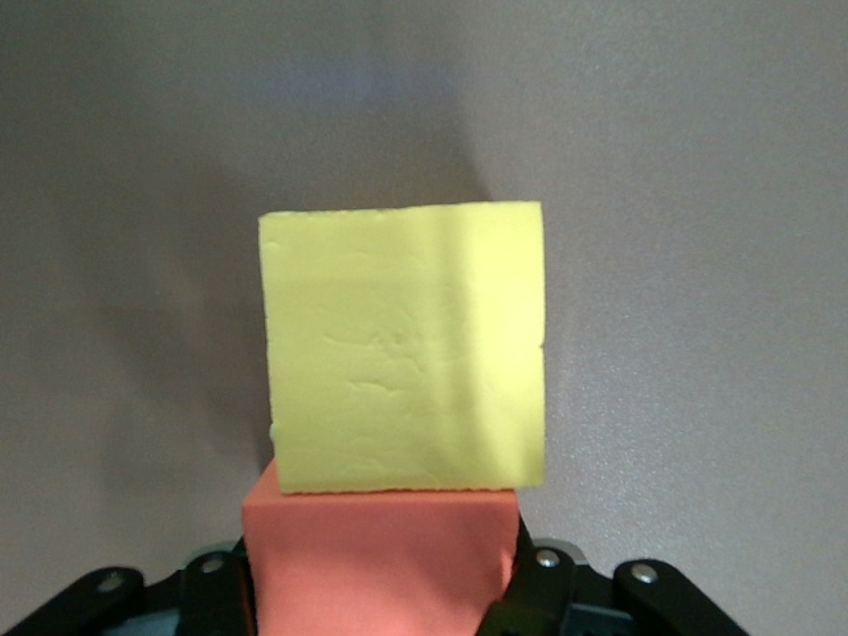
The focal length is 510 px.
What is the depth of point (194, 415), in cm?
17.7
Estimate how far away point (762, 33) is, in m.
0.148
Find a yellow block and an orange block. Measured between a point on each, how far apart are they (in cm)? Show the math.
Yellow block: pixel (404, 314), depth ≈ 11.0 cm
Orange block: pixel (404, 562), depth ≈ 11.2 cm
Offset across the image ≈ 5.4 cm
Depth offset = 11.2 − 11.0 = 0.2 cm
Distance = √(offset across the image² + depth offset²) = √(5.4² + 0.2²) = 5.4 cm
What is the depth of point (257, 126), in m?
0.161
